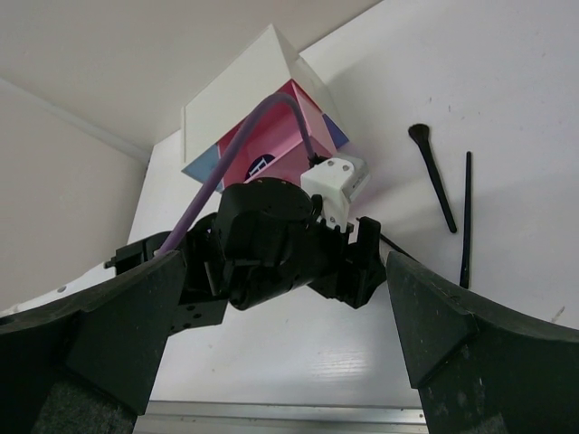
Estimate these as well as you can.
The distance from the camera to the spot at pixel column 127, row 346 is 10.1 centimetres.
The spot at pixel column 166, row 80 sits 88.0 centimetres from the camera.
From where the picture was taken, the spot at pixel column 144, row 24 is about 74.6 centimetres away.
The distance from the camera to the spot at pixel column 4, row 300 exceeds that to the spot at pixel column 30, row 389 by 68.5 centimetres.
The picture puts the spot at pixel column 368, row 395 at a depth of 40.6 centimetres.
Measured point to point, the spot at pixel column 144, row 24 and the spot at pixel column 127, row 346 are 82.8 centimetres apart.
